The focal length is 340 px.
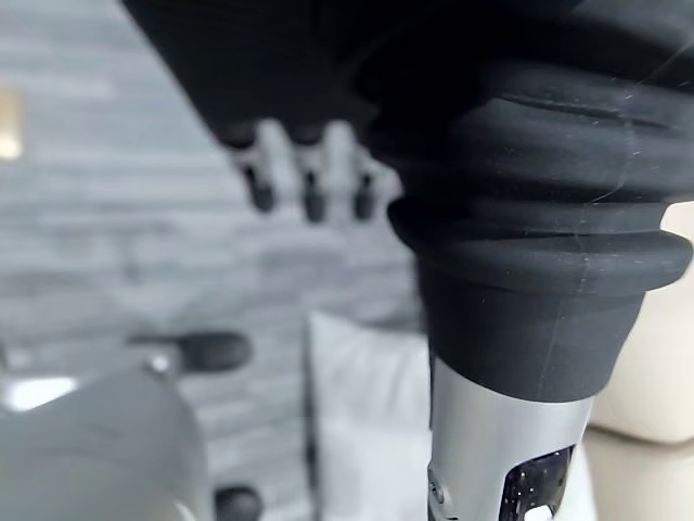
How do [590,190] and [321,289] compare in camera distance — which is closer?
[590,190]

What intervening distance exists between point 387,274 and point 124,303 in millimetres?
455

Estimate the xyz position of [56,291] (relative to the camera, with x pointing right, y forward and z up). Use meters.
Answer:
(-0.434, 0.496, -0.017)

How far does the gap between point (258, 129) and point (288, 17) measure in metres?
0.038

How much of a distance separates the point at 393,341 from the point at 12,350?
538mm

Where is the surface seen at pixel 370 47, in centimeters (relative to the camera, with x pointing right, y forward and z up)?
(0.3, 7.0, 4.8)

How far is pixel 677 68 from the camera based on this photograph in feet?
0.202

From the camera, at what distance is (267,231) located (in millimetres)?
601

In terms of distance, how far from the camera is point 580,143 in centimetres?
6.5

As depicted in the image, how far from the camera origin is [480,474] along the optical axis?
10.9 cm

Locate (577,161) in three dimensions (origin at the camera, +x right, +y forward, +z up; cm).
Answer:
(4.3, 6.6, 2.3)

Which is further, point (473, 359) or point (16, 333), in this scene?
point (16, 333)

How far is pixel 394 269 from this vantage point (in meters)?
0.695

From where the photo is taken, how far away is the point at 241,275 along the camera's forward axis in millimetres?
581

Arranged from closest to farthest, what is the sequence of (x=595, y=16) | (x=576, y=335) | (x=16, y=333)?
(x=595, y=16), (x=576, y=335), (x=16, y=333)

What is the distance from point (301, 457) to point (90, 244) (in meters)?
0.481

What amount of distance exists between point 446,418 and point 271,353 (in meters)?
0.511

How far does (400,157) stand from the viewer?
8.3 centimetres

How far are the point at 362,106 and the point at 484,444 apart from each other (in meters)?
0.103

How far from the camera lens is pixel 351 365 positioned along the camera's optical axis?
1.822 ft

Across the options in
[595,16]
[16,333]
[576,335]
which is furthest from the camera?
[16,333]

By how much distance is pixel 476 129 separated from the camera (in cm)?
6.9
